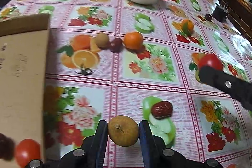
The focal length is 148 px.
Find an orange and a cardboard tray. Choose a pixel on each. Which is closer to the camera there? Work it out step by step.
Orange: at (133, 40), depth ≈ 24.2 cm
Cardboard tray: at (3, 78), depth ≈ 17.5 cm
Compare the depths: 17.5 < 24.2
Closer to the camera: cardboard tray
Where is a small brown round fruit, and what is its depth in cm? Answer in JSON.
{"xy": [123, 131], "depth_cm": 11.1}
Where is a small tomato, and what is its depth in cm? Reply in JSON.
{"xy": [27, 152], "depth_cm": 11.0}
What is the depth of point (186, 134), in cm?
18.6
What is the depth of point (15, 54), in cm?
20.5
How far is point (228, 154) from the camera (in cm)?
17.1
